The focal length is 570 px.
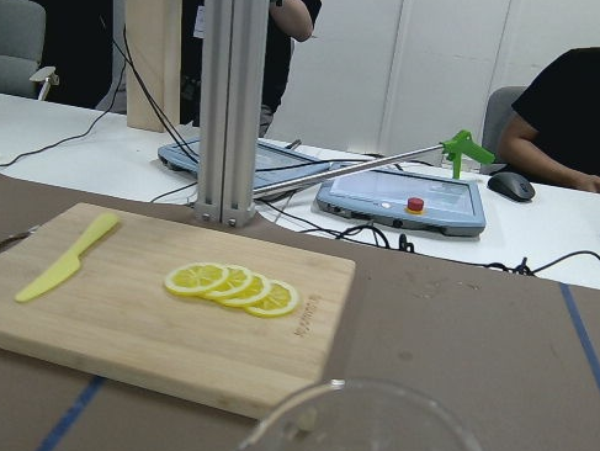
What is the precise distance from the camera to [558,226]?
1.077 metres

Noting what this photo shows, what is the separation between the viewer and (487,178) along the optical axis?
1275mm

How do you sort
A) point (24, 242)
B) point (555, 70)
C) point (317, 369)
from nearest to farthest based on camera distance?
point (317, 369), point (24, 242), point (555, 70)

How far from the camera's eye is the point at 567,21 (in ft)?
7.358

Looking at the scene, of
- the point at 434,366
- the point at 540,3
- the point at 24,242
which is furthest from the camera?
the point at 540,3

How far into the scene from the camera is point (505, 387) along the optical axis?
0.477 meters

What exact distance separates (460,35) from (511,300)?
1.991 metres

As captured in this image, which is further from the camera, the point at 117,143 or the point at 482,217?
the point at 117,143

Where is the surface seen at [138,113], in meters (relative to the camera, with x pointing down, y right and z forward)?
(-0.263, -0.380, 1.339)

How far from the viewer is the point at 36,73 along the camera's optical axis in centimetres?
234.3

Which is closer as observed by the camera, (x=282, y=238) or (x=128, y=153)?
(x=282, y=238)

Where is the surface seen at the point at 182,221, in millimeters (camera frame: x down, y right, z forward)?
(-5, -138, 674)

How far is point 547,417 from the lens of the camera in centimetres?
45.0

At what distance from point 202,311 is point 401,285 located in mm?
222

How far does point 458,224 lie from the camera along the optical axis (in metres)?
0.967

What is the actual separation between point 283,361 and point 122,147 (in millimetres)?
899

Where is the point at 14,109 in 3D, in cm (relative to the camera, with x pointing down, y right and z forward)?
(-28.5, -69.8, 139.0)

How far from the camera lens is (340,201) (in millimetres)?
1003

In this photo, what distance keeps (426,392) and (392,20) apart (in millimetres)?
2171

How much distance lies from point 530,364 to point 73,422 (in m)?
0.379

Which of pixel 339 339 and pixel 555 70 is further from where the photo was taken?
pixel 555 70

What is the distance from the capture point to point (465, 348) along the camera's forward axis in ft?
1.708

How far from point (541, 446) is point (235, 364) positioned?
0.768ft
